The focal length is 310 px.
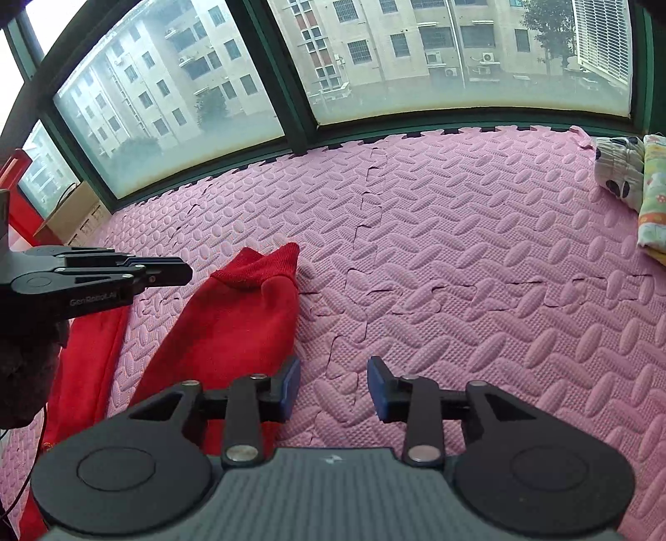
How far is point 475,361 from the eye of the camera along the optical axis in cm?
17.3

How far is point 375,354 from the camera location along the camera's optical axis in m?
0.20

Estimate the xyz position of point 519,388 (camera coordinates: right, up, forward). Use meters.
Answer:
(0.110, -0.059, 0.152)

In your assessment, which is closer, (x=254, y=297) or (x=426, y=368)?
(x=426, y=368)

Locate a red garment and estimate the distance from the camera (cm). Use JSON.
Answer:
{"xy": [233, 329], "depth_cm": 22.4}

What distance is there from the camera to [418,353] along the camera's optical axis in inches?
7.48

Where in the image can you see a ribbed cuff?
(258, 266)

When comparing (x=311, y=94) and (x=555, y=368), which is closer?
(x=555, y=368)

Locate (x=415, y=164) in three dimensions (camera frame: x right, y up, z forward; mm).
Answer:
(97, 146, 334)

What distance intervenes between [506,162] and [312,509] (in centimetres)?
36.8

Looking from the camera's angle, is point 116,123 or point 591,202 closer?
point 591,202

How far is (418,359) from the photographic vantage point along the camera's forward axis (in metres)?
0.19

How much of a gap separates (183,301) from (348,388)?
21.0 centimetres

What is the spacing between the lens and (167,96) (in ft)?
1.47

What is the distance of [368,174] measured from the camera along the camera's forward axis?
0.35m

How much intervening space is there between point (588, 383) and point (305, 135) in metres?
0.48

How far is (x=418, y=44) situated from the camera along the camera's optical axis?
32.7cm

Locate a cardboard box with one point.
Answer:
(63, 217)

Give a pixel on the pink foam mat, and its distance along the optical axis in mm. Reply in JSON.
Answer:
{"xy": [458, 271], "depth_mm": 222}

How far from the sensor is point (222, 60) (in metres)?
0.39

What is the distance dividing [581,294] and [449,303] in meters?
0.10
